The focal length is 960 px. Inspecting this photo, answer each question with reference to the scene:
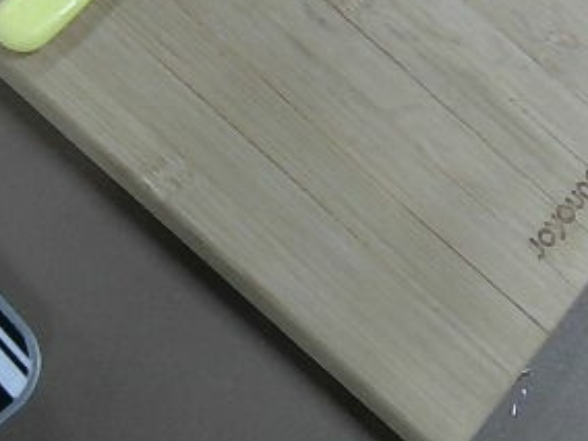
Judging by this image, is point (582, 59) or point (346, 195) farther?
point (582, 59)

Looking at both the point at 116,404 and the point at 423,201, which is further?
the point at 423,201

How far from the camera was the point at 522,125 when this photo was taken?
38.2cm

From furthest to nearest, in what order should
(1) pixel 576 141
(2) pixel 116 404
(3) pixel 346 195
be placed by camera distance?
(1) pixel 576 141 → (3) pixel 346 195 → (2) pixel 116 404

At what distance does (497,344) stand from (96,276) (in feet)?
0.486

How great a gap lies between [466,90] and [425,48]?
0.024 meters

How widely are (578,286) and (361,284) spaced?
85 millimetres

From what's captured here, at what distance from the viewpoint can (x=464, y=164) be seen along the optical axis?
1.217 ft

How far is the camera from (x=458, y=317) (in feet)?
1.150

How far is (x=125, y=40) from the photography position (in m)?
0.359

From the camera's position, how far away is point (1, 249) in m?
0.341

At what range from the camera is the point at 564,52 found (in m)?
0.397

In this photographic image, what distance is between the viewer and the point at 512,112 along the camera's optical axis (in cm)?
38.3

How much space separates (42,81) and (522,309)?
195 mm

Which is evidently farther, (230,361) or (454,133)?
(454,133)

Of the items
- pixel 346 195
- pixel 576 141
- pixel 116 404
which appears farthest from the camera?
pixel 576 141

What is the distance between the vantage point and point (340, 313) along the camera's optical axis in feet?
1.123

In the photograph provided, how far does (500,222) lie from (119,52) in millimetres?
157

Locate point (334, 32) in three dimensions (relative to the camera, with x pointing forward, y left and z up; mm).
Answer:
(378, -16, 74)

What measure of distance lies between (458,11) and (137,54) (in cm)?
13.3

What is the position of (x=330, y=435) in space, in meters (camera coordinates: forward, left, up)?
(0.344, -0.013, -0.078)

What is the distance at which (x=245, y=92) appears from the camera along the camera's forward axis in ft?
1.189

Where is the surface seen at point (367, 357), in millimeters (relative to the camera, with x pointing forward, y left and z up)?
(339, -26, -49)
